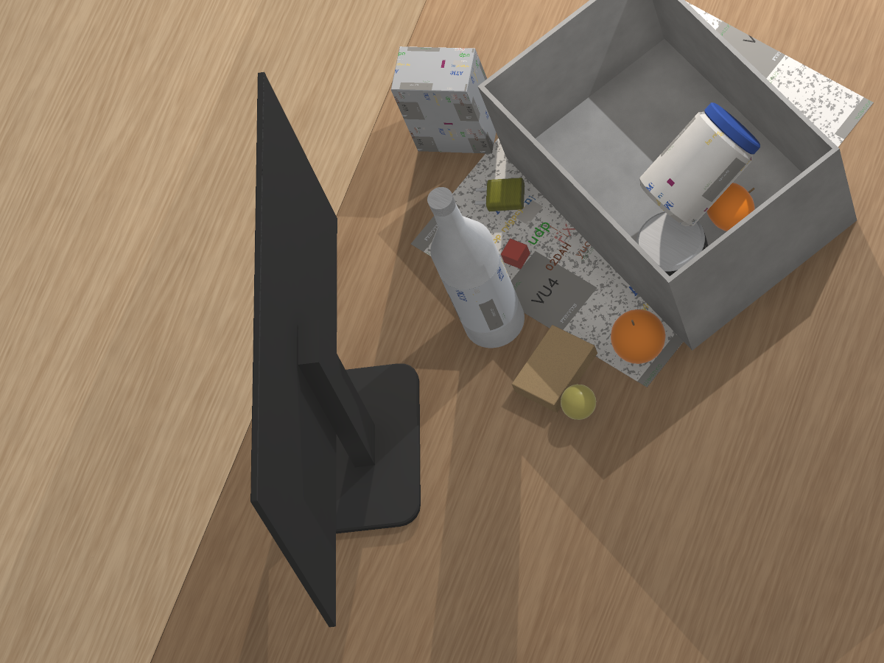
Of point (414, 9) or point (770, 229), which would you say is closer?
point (770, 229)

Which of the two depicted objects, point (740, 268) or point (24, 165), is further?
point (24, 165)

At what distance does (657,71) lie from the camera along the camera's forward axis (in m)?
4.471

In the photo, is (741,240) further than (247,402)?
No

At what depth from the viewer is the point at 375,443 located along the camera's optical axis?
4300 mm

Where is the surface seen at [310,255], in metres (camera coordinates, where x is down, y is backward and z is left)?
(-0.091, -4.197, 0.156)

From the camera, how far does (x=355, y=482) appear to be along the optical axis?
14.046ft

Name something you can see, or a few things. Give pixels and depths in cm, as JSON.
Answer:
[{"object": "box", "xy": [443, 99], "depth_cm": 437.2}, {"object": "ball", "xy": [578, 401], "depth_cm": 423.0}]

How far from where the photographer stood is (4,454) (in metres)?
5.361

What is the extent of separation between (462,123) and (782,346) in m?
0.502

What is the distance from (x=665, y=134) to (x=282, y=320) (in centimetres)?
65.7

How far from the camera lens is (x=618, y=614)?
4131mm

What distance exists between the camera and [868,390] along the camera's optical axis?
4.196 meters

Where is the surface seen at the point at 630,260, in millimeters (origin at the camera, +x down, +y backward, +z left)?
(-85, -4232, -225)

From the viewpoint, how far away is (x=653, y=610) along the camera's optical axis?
412.3 cm

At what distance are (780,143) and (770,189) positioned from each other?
5.8 centimetres

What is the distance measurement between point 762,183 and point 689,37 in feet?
0.668

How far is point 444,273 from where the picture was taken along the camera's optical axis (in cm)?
419.1
